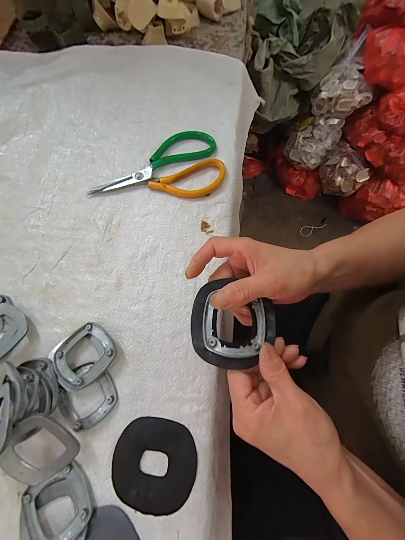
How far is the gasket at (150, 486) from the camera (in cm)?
23.4
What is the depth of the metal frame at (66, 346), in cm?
26.4
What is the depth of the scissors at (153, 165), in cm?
34.1
